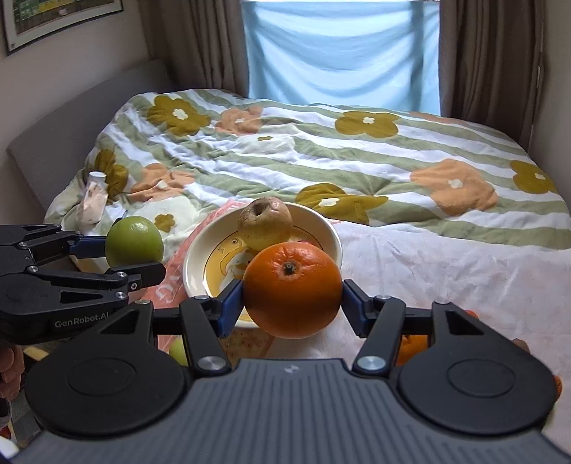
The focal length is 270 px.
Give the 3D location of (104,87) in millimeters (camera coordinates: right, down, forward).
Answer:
(-923, -717, 995)

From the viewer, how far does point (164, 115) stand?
3.522 feet

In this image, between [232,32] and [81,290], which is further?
[232,32]

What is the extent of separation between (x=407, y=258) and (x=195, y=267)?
0.281 meters

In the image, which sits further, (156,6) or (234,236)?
(156,6)

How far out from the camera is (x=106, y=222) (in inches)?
31.09

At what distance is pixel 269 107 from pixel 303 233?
1.006 meters

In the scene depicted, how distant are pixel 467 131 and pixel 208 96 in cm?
133.5

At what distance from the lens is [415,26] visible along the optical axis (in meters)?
0.984

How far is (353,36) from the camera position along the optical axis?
1.146m

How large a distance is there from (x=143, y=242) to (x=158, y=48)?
172.8 cm

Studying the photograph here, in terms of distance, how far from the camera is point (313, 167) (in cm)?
86.6

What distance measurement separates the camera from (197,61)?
130.2cm

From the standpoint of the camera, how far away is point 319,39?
3.975 ft

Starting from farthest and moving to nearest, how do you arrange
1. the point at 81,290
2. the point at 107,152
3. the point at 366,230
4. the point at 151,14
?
the point at 151,14 → the point at 107,152 → the point at 366,230 → the point at 81,290

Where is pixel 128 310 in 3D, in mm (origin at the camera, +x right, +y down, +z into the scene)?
(-55, 28, 81)

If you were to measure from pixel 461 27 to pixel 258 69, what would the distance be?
1193 millimetres

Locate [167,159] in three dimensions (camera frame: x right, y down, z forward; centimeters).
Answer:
(-48.2, -28.9, 100.3)

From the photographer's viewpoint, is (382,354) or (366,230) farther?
(366,230)

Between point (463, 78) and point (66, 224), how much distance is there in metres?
1.916

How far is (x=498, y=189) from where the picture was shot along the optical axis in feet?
2.175

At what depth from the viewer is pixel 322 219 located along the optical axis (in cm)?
36.1

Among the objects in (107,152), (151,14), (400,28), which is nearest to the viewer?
(107,152)
